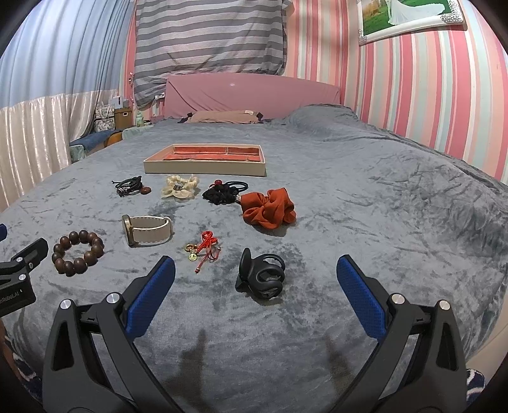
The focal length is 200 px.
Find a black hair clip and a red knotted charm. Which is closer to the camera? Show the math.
Black hair clip: pixel (260, 275), depth ≈ 18.7 cm
Red knotted charm: pixel (206, 245), depth ≈ 23.2 cm
Comparison: 18.7 < 23.2
Closer: black hair clip
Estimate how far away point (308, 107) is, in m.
1.743
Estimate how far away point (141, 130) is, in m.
1.772
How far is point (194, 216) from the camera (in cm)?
30.5
